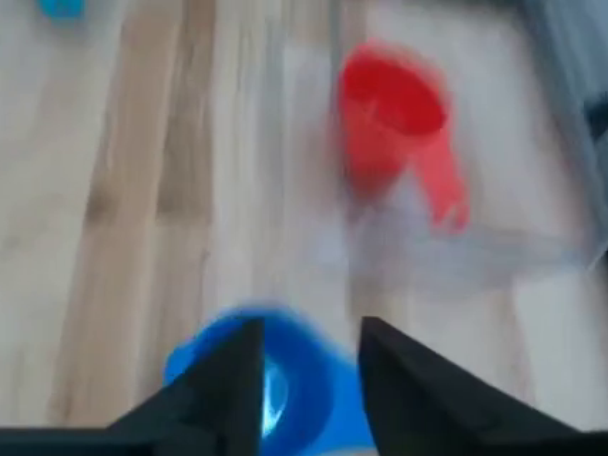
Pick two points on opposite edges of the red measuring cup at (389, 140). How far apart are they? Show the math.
Real size: about 7.3 cm
Opposite edges: (345, 150), (449, 128)
Size in pixels = sqrt((449 - 345)^2 + (150 - 128)^2) = 106 px
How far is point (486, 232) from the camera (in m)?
0.364
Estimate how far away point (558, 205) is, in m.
0.395
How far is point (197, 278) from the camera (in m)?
0.294
